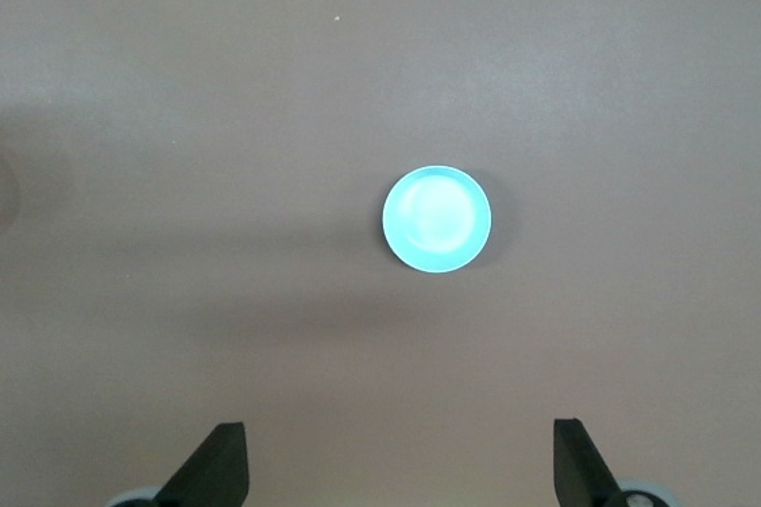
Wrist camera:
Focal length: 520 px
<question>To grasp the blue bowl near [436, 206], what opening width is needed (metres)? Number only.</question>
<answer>0.119</answer>
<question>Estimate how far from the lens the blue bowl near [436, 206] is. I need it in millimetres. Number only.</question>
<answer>596</answer>
